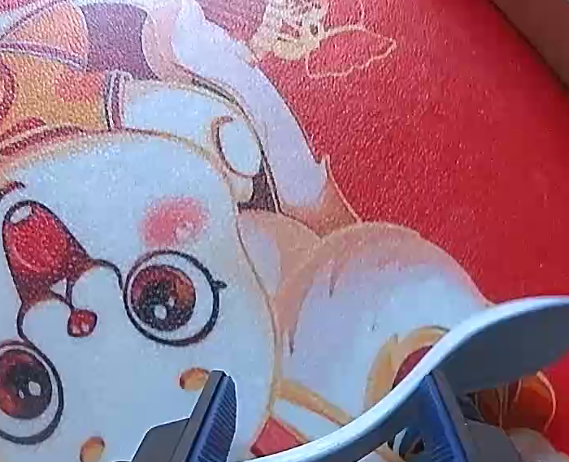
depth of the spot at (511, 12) 237 mm
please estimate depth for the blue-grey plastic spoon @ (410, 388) 113 mm
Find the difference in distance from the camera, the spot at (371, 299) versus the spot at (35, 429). 38 mm
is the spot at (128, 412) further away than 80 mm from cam yes
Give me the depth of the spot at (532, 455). 143 mm
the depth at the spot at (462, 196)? 181 mm
